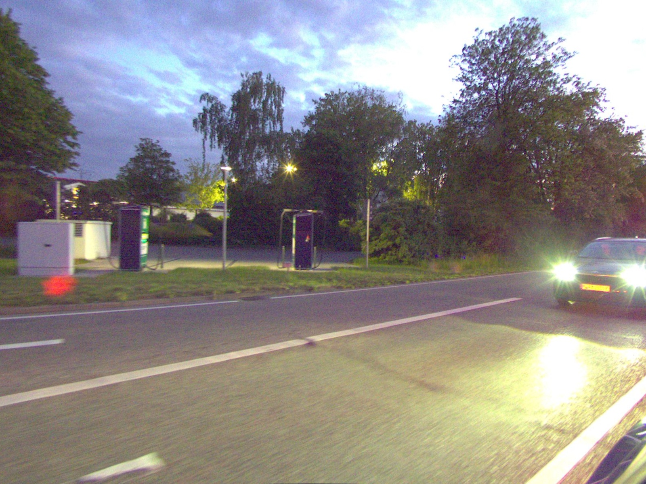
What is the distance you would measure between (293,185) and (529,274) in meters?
20.7

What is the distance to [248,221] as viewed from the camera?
32.5 meters

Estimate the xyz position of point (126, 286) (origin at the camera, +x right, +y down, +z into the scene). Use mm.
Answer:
(-4914, 1067, 9947)

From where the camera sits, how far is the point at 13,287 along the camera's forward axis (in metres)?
9.66

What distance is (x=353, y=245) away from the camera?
117 ft

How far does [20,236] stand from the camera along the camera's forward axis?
1219 centimetres

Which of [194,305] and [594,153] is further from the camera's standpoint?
[594,153]

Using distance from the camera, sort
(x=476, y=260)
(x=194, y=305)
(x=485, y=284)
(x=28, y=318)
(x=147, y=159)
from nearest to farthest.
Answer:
(x=28, y=318) → (x=194, y=305) → (x=485, y=284) → (x=476, y=260) → (x=147, y=159)

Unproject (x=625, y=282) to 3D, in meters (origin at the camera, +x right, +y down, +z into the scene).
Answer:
(6.06, 0.78, 8.19)

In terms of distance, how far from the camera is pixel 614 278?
837 centimetres

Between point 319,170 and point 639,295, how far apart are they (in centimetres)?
2962

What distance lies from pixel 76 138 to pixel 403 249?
1772 cm

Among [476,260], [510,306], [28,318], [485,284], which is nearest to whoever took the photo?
[28,318]

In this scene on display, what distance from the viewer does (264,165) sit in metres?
33.1

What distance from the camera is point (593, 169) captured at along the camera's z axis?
33.0 m

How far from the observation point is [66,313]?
7.47 m

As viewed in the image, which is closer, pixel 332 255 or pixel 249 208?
pixel 332 255

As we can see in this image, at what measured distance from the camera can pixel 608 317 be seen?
7.87 metres

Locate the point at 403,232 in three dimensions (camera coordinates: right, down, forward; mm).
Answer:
(4207, -456, 21049)

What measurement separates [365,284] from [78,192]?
29581mm

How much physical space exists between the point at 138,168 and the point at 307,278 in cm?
3553

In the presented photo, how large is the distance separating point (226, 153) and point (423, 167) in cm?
3507

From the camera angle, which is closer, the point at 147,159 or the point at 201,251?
the point at 201,251
